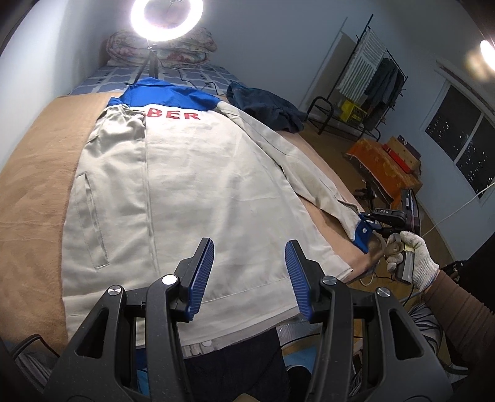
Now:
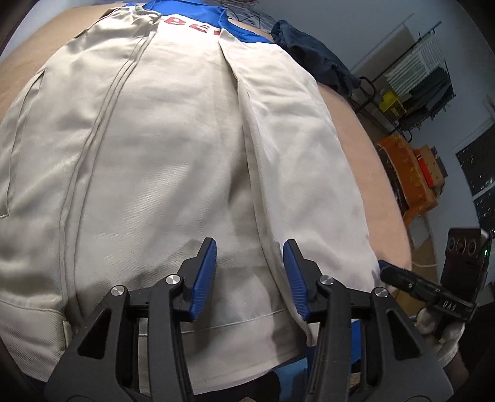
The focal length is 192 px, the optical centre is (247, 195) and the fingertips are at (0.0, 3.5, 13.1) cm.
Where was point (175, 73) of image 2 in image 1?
[175, 167]
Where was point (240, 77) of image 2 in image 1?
[216, 157]
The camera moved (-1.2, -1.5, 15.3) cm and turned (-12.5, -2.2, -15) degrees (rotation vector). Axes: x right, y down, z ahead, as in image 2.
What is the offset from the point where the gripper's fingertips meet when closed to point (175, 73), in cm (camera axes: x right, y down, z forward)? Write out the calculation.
Match in image 1: (175, 167)
Lens distortion: too large to triangulate
Depth ≈ 19.4 cm
Right of the camera ≈ -9.1 cm
Down from the camera ≈ -15.4 cm
Offset = (right, down, depth) - fingertips = (-9.1, -15.4, 19.4) - (0.0, 3.5, 13.1) = (-9.1, -18.9, 6.3) cm
If I closed now, would that point be between the fingertips? no
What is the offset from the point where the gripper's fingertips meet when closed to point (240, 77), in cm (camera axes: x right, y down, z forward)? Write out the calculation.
Match in image 1: (216, 157)
Lens distortion: too large to triangulate
Depth ≈ 22.5 cm
Right of the camera ≈ -0.9 cm
Down from the camera ≈ -16.0 cm
Offset = (right, down, depth) - fingertips = (-0.9, -16.0, 22.5) - (0.0, 3.5, 13.1) = (-0.9, -19.5, 9.4) cm
If I closed now, would that point be between the fingertips? no
